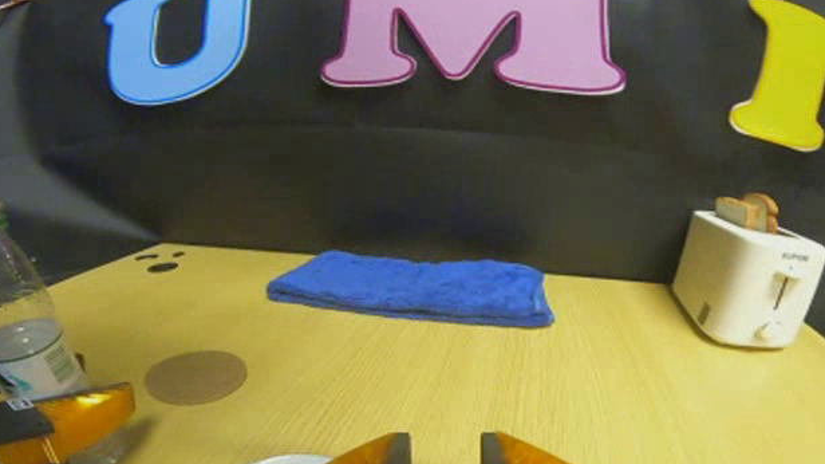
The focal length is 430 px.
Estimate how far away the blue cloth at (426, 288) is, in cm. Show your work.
Physical size ≈ 35.4 cm
Opposite edges: (277, 278), (545, 296)
Size in the image = √((545 − 277)² + (296 − 278)²) = 269 px
Depth = focal length × physical size / size in the image = 430 × 35.4 / 269 = 56.6 cm
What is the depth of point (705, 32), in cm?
40.5
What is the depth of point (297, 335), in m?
0.45
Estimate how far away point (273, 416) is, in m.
0.31
